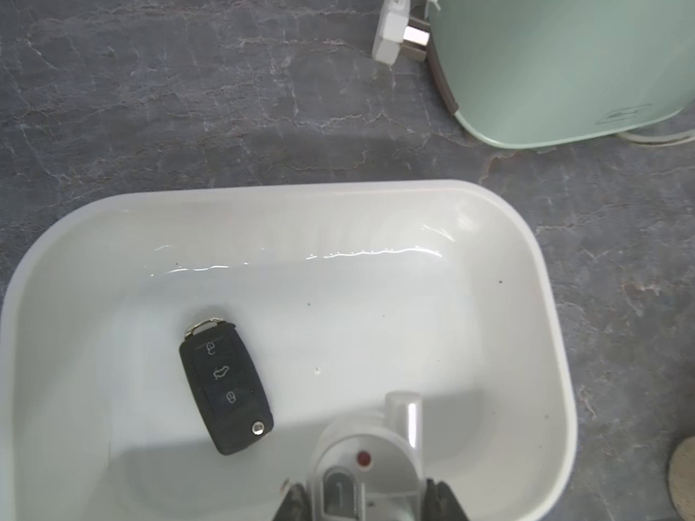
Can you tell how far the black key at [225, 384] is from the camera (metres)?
~0.195 m.
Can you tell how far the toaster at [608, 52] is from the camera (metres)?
~0.193 m.
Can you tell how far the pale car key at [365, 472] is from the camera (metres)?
~0.085 m.
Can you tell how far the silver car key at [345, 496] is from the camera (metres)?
~0.086 m.
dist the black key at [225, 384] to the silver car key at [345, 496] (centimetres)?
~13.0 cm.
